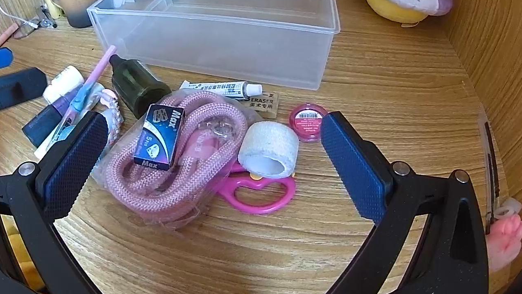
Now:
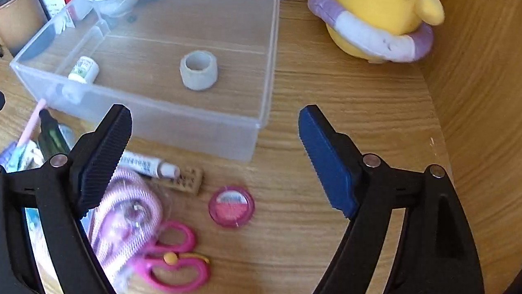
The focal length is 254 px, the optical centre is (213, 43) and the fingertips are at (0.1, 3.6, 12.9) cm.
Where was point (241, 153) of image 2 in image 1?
[311, 75]
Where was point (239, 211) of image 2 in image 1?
[316, 126]
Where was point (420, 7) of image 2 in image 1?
out of view
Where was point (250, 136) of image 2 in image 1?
[324, 48]
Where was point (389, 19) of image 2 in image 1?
out of view
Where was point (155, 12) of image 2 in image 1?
out of view
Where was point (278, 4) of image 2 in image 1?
out of view
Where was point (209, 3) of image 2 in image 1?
out of view
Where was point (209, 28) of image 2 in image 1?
out of view
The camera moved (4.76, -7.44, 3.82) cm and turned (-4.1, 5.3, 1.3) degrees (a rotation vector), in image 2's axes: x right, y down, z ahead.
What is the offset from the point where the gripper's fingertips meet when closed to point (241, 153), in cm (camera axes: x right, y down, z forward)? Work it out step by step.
Same point in image 1: (311, 75)
Lens distortion: small
With the camera's turn undone = (311, 75) rotated by (4.1, -5.3, -1.3) degrees = (285, 54)
Parallax in y = 54 - 153 = -99 px
Pixels from centre = 54 - 43 = 11 px
Depth = (focal length * move down - pixels from centre * move ahead) / parallax = (254 * (-7.44) - 11 * 3.82) / (-99) = (-1889.76 - 42.02) / (-99) = -1931.78 / (-99) = 19.5 cm
Right of the camera ~ 2.3 cm
Down from the camera ~ 9.1 cm
Offset = (right, down, depth) - fingertips = (2.3, 9.1, 19.5) - (0.1, 3.6, 12.9) = (2.2, 5.5, 6.6) cm
Would the fingertips close on that exact spot? no
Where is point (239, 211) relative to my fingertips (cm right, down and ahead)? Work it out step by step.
Same point in image 1: (316, 126)
Lens distortion: too large to triangulate
Depth ~ 15.8 cm
Right of the camera ~ 1.9 cm
Down from the camera ~ 12.5 cm
Offset = (right, down, depth) - fingertips = (1.9, 12.5, 15.8) - (0.1, 3.6, 12.9) = (1.8, 8.9, 2.9) cm
Would the fingertips close on that exact spot? no
